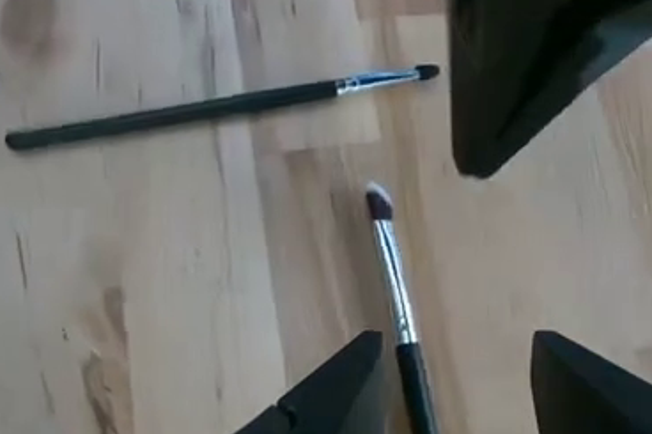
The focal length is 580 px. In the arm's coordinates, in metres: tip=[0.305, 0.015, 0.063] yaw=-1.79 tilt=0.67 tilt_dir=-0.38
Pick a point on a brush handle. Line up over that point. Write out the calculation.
Brush handle: at (411, 367)
Where the gripper would land: (417, 382)
Gap right in the image: about -0.002 m
Gap up in the image: about 0.004 m
Image right, in the arm's axes = (cos(yaw), sin(yaw)) = (cos(-1.79), sin(-1.79)) = (-0.217, -0.976)
Image up, in the arm's axes = (-sin(yaw), cos(yaw)) = (0.976, -0.217)
Move = gap right * image right + gap up * image up = -0.002 * (-0.217, -0.976) + 0.004 * (0.976, -0.217) = (0.004, 0.001) m
Goal = tip + move = (0.305, 0.015) + (0.004, 0.001) = (0.309, 0.016) m
Length of the move = sqrt(0.004^2 + 0.001^2) = 0.004 m
Lined up before moving (within 0.02 m)? 0.004 < 0.02, so yes
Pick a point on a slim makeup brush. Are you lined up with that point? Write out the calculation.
Slim makeup brush: at (270, 100)
Where the gripper would land: (417, 382)
Gap right in the image: about -0.051 m
Gap up in the image: about 0.092 m
Image right, in the arm's axes = (cos(yaw), sin(yaw)) = (cos(-1.79), sin(-1.79)) = (-0.217, -0.976)
Image up, in the arm's axes = (-sin(yaw), cos(yaw)) = (0.976, -0.217)
Move = gap right * image right + gap up * image up = -0.051 * (-0.217, -0.976) + 0.092 * (0.976, -0.217) = (0.101, 0.030) m
Goal = tip + move = (0.305, 0.015) + (0.101, 0.030) = (0.406, 0.045) m
Length of the move = sqrt(0.101^2 + 0.030^2) = 0.105 m
Lined up (within 0.02 m)? 0.105 >= 0.02, so no
